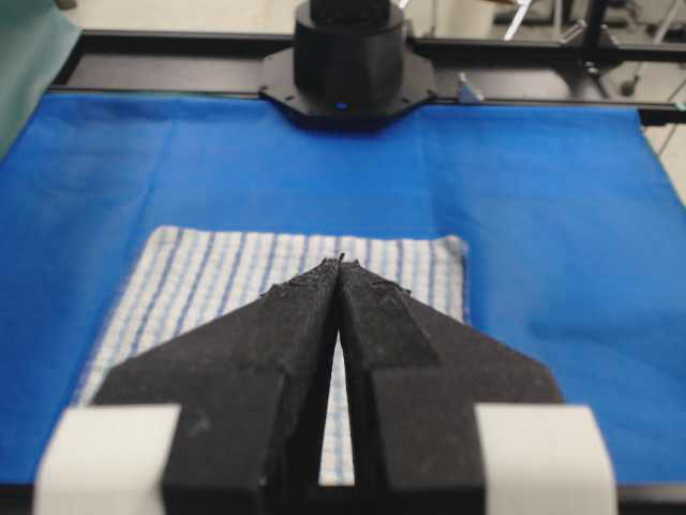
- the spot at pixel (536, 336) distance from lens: 0.12 metres
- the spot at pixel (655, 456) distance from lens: 0.09 metres
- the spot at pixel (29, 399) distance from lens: 0.09 metres
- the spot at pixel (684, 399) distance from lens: 0.09 metres
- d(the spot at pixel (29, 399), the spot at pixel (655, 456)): 0.08 metres
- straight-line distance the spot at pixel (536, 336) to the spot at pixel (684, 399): 0.04 metres
